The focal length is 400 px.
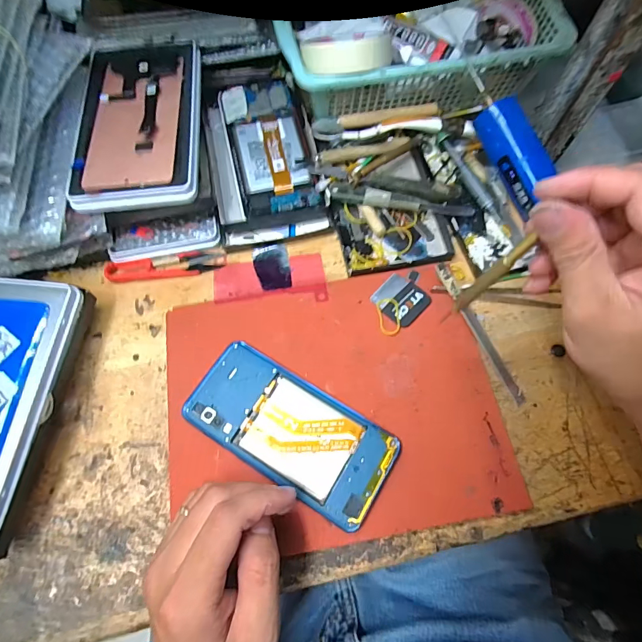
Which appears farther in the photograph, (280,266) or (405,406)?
(280,266)

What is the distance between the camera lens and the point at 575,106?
32.9 centimetres

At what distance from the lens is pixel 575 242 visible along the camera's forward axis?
0.196m

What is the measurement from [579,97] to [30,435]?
489 millimetres

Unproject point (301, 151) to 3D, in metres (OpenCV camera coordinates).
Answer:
(-0.018, -0.160, 0.375)

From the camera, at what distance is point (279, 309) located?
0.344m

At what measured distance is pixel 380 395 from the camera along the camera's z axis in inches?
12.43

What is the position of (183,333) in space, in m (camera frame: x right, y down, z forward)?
(-0.116, 0.011, 0.337)

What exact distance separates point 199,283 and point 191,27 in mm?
243

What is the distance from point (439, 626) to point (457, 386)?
0.776 ft

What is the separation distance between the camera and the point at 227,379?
0.316m

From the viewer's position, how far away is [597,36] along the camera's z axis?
288mm

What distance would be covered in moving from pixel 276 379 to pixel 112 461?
0.139 meters

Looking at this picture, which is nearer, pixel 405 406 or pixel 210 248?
pixel 405 406

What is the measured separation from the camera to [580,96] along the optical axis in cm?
32.1

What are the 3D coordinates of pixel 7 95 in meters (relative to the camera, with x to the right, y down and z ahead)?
(-0.217, -0.156, 0.275)

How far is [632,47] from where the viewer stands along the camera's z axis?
0.940 ft

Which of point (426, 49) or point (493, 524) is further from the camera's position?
point (426, 49)

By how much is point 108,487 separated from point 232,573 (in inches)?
5.27

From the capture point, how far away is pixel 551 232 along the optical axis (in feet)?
0.649

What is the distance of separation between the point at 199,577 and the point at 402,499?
0.149 m
